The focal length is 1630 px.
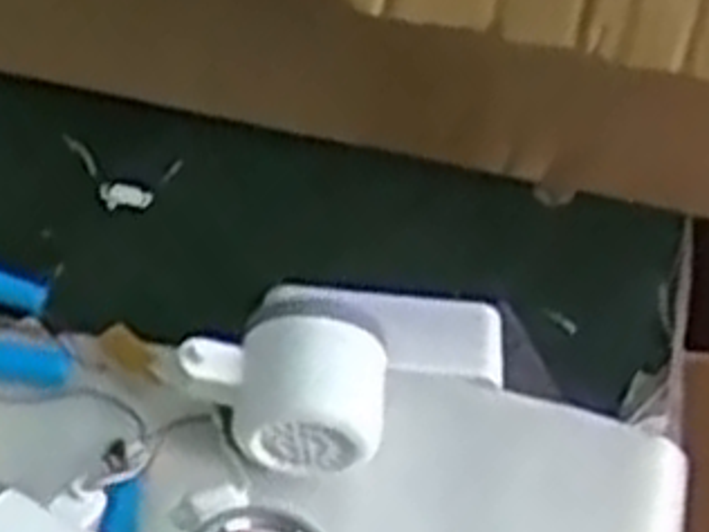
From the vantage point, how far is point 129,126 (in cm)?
75.8

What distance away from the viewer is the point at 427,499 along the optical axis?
0.637 metres

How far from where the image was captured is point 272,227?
0.730 meters

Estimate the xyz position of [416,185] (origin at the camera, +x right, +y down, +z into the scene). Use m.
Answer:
(0.027, -0.036, 0.738)

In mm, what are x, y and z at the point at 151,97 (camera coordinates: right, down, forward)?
(-95, -79, 761)

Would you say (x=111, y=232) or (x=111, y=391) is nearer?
(x=111, y=391)

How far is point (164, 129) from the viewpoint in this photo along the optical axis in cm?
75.5

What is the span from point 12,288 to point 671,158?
0.289 meters

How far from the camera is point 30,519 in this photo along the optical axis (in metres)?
0.584

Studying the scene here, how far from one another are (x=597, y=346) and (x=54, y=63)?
0.282 metres

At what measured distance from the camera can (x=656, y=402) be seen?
69.1cm

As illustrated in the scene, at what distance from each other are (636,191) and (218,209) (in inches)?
7.65

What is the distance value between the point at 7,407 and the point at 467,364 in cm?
19.1

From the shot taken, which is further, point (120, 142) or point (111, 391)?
point (120, 142)

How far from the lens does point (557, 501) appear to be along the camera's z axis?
0.648m

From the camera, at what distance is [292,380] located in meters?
0.638

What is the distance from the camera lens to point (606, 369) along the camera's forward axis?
0.714 metres

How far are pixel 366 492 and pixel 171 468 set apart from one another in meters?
0.082

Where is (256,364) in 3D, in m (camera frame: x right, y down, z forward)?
(-0.038, 0.039, 0.640)
